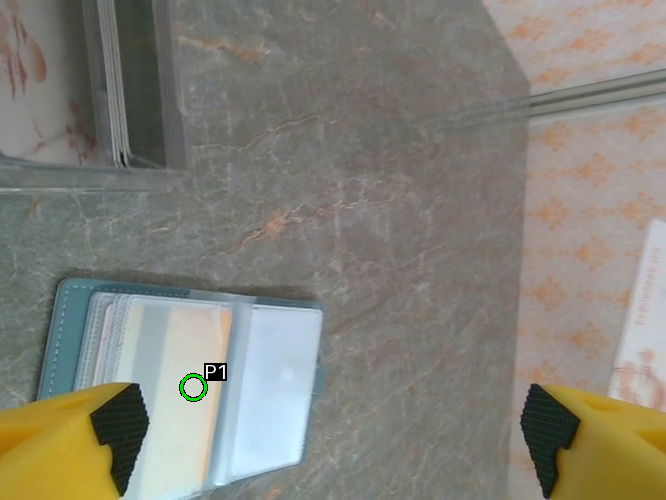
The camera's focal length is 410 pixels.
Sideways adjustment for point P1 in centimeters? 6.7 left
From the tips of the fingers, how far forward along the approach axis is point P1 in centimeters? 7.7
